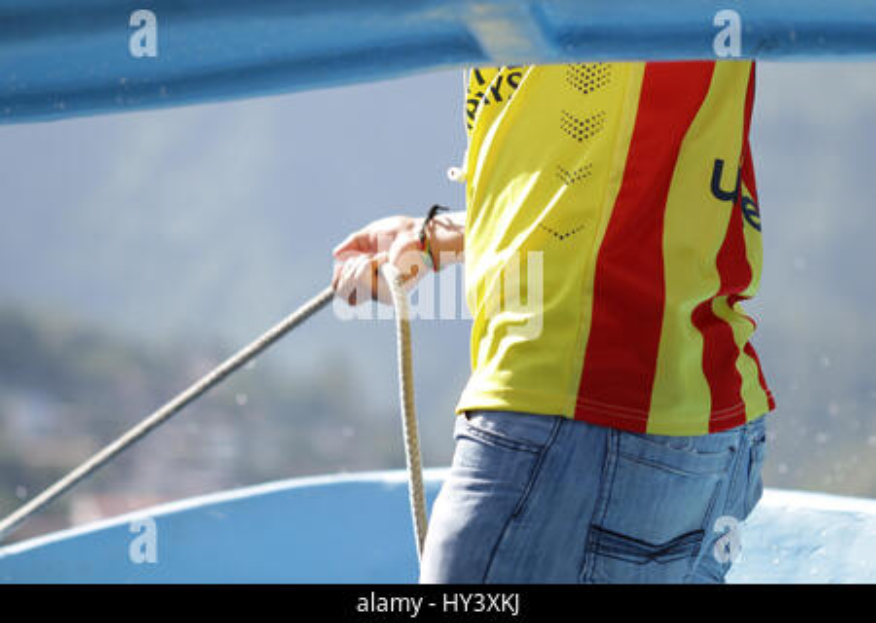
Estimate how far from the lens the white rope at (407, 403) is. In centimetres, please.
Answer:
267.9 centimetres.
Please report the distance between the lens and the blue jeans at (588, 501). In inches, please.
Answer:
78.8 inches.
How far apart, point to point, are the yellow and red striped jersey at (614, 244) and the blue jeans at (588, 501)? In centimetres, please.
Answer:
28.0 centimetres.
